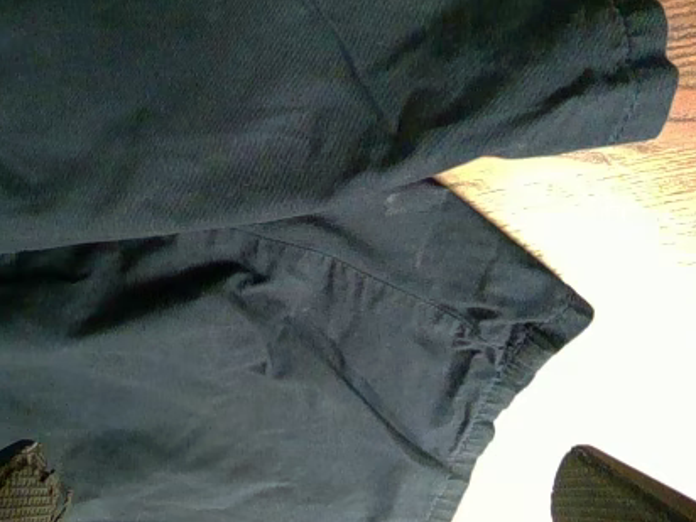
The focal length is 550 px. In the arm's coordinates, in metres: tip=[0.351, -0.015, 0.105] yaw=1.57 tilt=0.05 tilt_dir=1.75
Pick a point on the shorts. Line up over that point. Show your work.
Shorts: at (191, 223)
Spot straight below the gripper: (289, 243)
Error right in the picture ≈ -0.029 m
Error up in the picture ≈ 0.019 m
Picture right, in the arm's axes = (cos(yaw), sin(yaw)) = (cos(1.57), sin(1.57)) = (0.001, 1.000)
Picture up, in the arm's axes = (-sin(yaw), cos(yaw)) = (-1.000, 0.001)
Move = error right · picture right + error up · picture up = -0.029 · (0.001, 1.000) + 0.019 · (-1.000, 0.001) = (-0.019, -0.029) m
Goal = tip + move = (0.351, -0.015) + (-0.019, -0.029) = (0.332, -0.044) m
Length of the move = √((-0.019)² + (-0.029)²) = 0.035 m
Lined up to begin with (within 0.02 m)? 0.035 ≥ 0.02, so no
